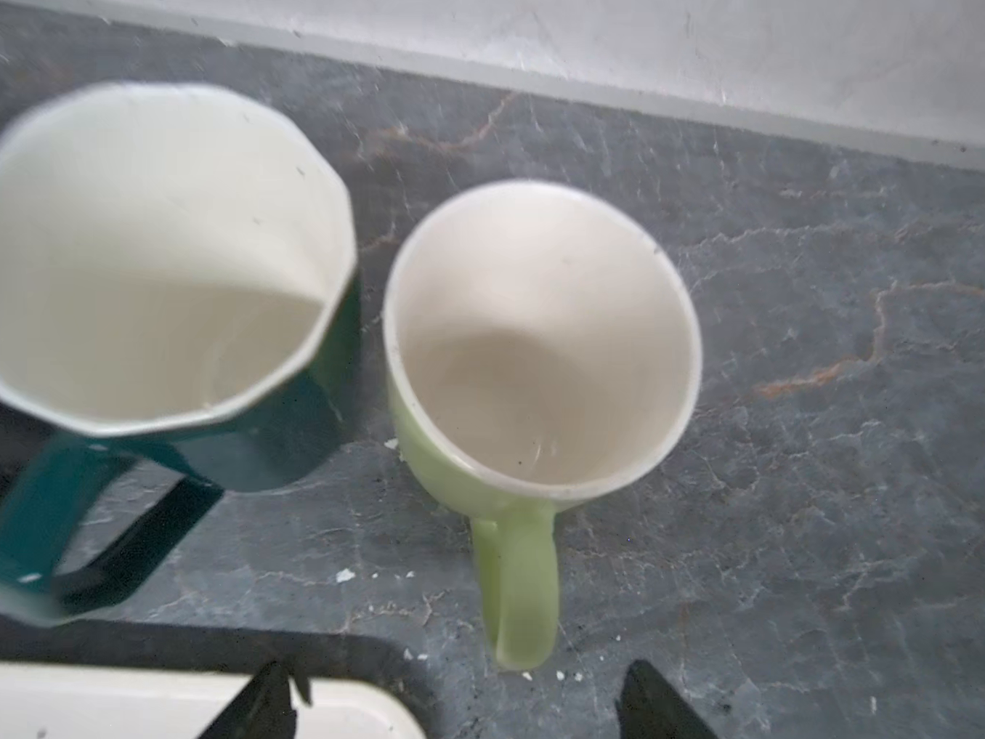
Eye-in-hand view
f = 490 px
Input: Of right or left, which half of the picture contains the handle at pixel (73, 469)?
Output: left
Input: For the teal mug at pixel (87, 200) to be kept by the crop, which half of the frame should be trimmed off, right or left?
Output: right
